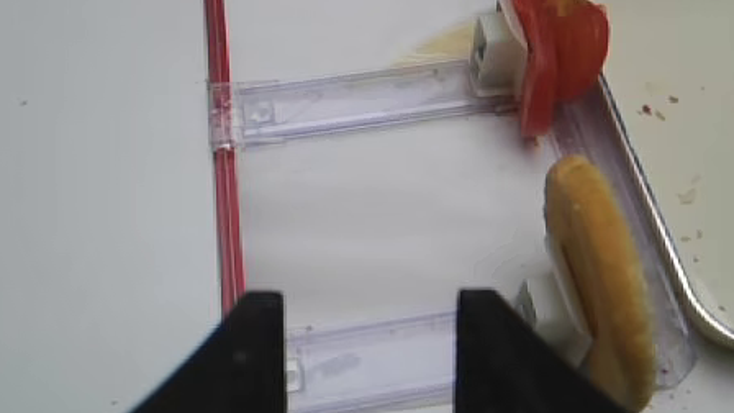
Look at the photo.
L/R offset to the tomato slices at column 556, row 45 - right by 8.9 cm
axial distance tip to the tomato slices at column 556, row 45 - 26.1 cm
